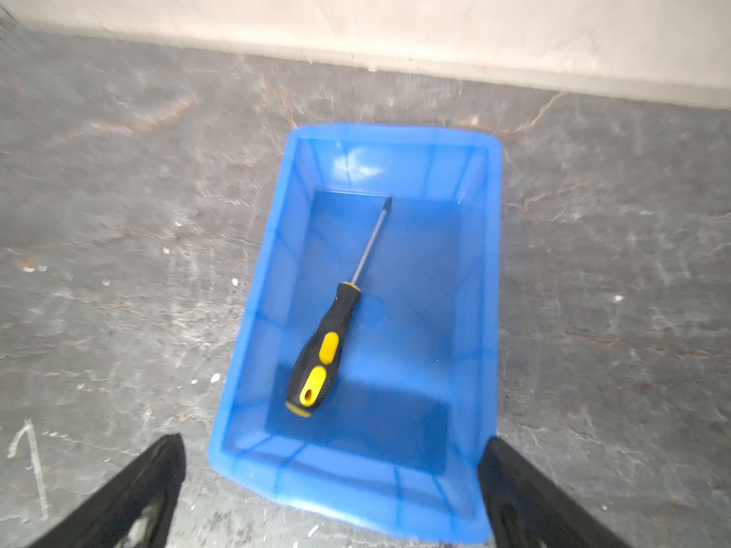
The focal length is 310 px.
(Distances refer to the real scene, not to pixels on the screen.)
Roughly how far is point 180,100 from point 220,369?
258 mm

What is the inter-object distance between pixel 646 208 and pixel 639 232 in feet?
0.07

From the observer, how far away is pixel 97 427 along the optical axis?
20.5 centimetres

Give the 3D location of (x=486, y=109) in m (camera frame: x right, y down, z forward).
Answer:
(0.103, -0.134, 0.278)

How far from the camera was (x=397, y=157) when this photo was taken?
209mm

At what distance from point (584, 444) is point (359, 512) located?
145 millimetres

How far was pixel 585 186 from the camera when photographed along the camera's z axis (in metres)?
0.25

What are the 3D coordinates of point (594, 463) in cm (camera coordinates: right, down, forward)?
(13.2, 10.4, 19.4)

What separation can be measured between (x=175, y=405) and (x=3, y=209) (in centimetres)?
26.9

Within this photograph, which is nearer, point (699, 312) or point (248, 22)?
point (699, 312)

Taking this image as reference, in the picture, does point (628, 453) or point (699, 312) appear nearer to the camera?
point (628, 453)

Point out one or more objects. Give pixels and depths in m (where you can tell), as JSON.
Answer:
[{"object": "bin", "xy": [391, 134]}, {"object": "screwdriver", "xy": [324, 352], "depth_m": 0.192}]

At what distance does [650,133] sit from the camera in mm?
263

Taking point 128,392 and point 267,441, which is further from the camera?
point 128,392

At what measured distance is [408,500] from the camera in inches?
5.68

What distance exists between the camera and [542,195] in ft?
0.82

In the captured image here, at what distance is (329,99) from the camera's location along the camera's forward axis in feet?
0.94

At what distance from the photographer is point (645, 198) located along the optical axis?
0.24 metres
